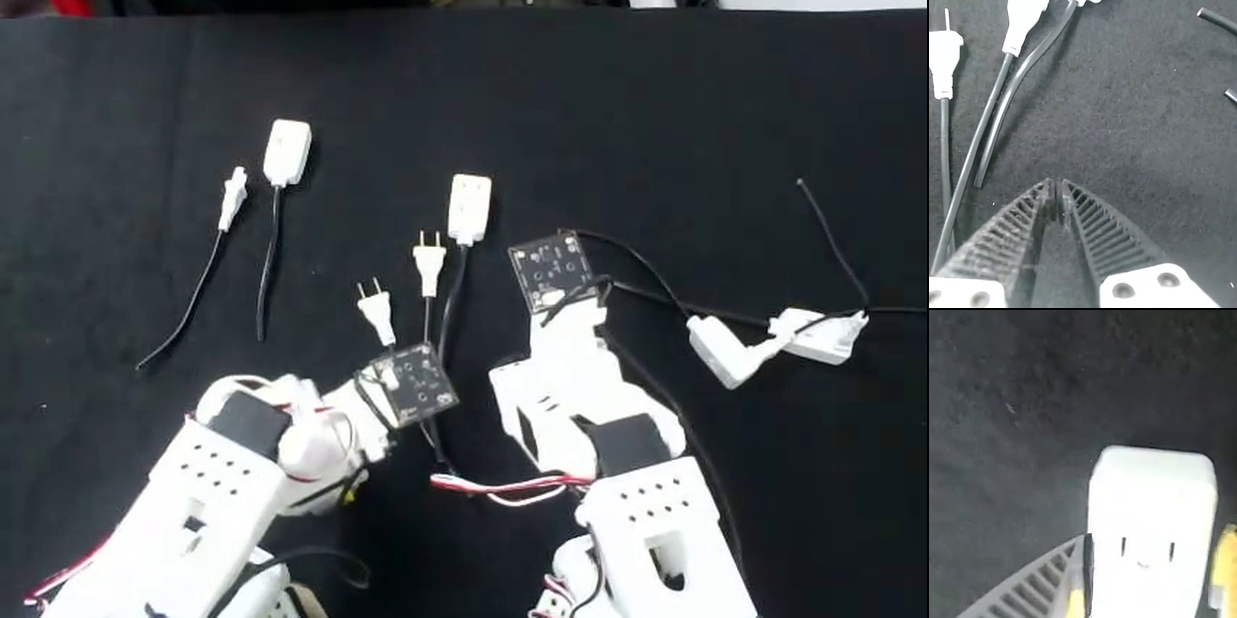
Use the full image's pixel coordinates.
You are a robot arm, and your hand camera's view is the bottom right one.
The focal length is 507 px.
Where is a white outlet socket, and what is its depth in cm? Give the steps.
Location: (1150, 535)
Edges: (1091, 545), (1208, 555)
Size in the image = sqrt((1208 - 1091)^2 + (555 - 545)^2) = 117 px
Real size: about 2.8 cm
Depth = focal length * real size / size in the image = 507 * 2.8 / 117 = 12.1 cm
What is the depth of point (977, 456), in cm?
15.2
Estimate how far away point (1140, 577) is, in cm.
12.3
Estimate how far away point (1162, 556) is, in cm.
12.0
